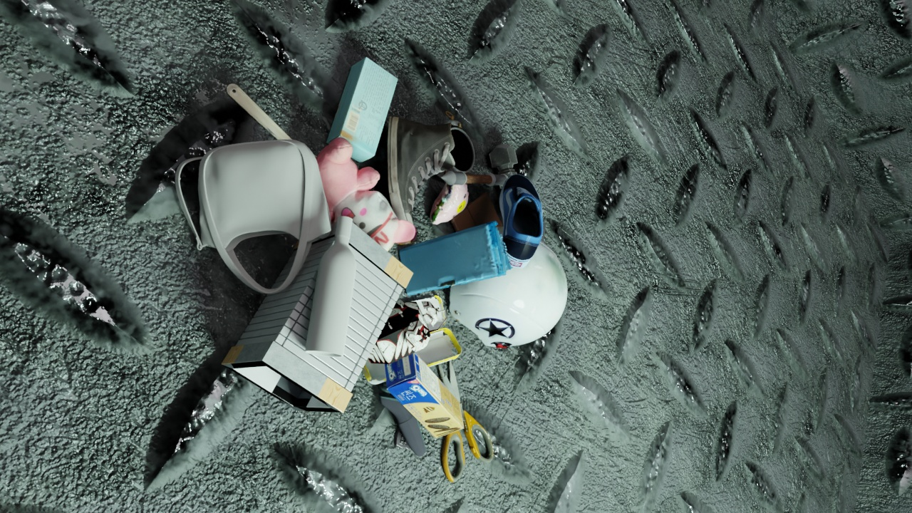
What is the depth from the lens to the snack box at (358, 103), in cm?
116.6
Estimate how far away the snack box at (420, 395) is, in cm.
110.1
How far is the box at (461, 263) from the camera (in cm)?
113.0
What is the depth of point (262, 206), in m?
0.921
